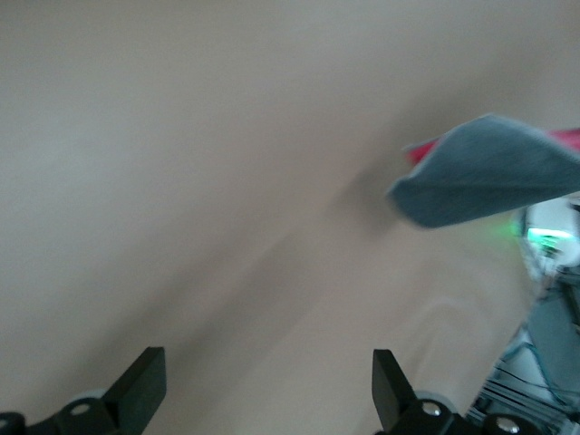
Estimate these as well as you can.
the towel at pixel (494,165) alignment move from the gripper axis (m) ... 0.277 right and 0.110 up
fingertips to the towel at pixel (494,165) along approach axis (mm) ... 310
